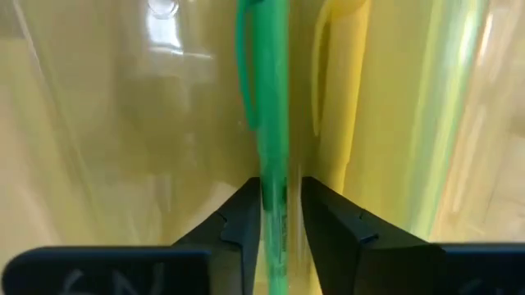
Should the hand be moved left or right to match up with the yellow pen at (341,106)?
right
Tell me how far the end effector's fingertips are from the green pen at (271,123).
roughly 34 millimetres
